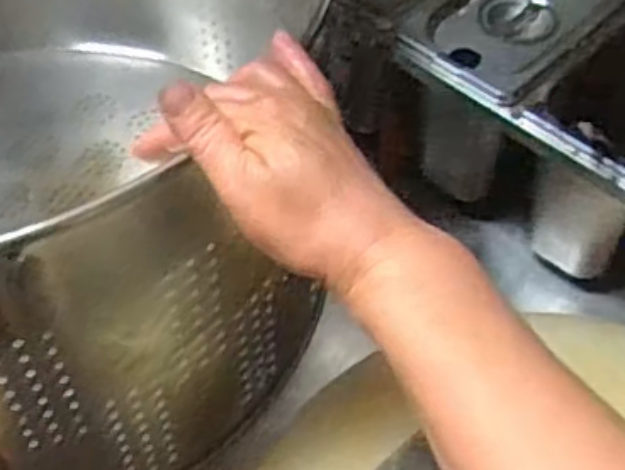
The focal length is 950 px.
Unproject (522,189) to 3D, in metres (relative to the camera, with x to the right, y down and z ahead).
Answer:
(0.159, -0.035, 0.717)

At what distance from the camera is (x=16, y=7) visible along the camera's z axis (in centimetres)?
86.6

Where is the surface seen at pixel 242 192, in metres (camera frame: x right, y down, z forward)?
(-0.028, -0.017, 0.375)

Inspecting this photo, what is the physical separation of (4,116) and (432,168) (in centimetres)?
43.1

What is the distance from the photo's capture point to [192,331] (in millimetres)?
523

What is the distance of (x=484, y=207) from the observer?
0.755 meters

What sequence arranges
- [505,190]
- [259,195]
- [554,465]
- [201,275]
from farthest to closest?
[505,190] > [201,275] > [259,195] > [554,465]

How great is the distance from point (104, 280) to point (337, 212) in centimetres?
21.3

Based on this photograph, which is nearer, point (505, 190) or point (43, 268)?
point (43, 268)

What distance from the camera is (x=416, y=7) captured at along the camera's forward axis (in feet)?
2.355

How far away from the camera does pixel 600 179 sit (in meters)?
0.601

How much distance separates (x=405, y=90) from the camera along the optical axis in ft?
2.448

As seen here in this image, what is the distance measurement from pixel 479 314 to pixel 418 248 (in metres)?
0.037

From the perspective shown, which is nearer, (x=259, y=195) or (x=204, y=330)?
(x=259, y=195)

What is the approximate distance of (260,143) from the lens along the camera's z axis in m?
0.379

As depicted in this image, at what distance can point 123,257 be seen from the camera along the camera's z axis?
20.86 inches

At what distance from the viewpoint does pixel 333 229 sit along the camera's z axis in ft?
1.207

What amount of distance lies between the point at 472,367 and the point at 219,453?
1.181 ft

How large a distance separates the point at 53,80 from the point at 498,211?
0.446 meters

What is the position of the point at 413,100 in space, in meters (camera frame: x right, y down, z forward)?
(0.079, -0.105, 0.744)

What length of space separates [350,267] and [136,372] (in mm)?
198

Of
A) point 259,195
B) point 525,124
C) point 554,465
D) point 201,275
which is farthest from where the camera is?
point 525,124

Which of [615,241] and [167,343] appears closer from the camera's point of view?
[167,343]
